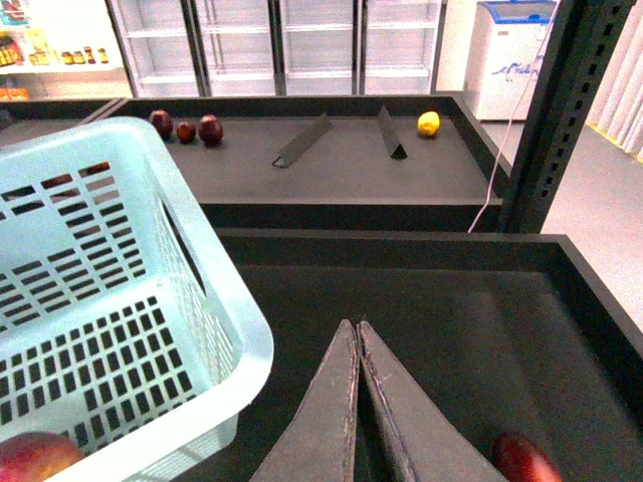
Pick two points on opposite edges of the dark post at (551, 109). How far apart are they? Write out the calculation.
Physical size ≈ 8.3 cm
Edges: (532, 101), (582, 122)
Size in pixels = √((582 - 532)² + (122 - 101)²) = 54 px
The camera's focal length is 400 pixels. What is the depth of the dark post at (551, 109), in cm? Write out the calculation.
Distance from the camera = focal length × physical size / size in pixels = 400 × 8.3 / 54 = 61.5 cm
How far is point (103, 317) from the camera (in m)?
0.436
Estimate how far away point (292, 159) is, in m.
1.133
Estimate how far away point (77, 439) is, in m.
0.357
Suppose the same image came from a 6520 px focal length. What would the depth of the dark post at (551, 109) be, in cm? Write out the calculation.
Distance from the camera = focal length × physical size / size in pixels = 6520 × 8.3 / 54 = 1002.1 cm
